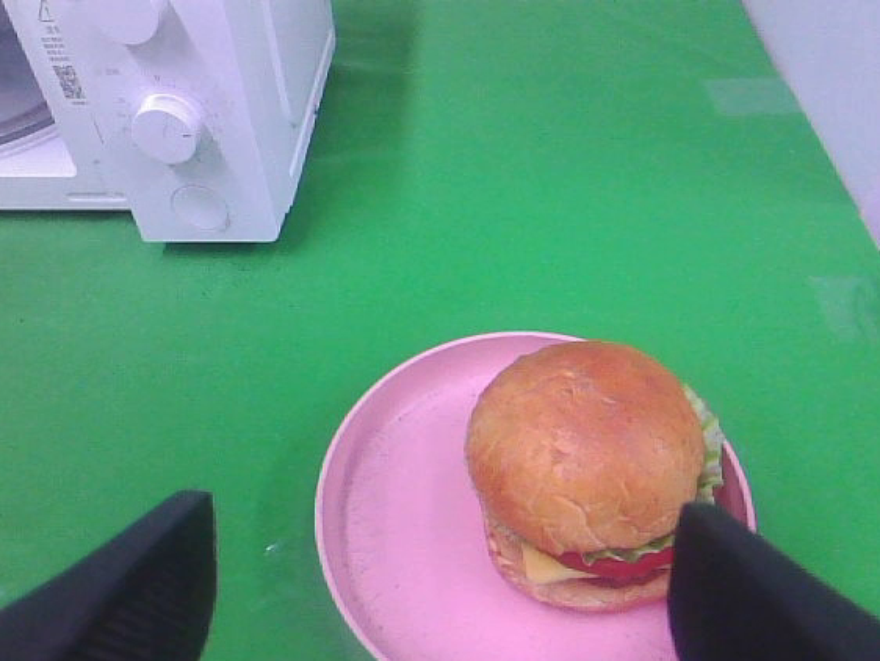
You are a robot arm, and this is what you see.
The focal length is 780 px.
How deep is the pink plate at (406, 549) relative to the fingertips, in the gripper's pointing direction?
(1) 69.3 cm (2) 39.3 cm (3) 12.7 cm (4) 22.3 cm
(4) 22.3 cm

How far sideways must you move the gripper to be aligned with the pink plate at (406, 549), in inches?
0.7 in left.

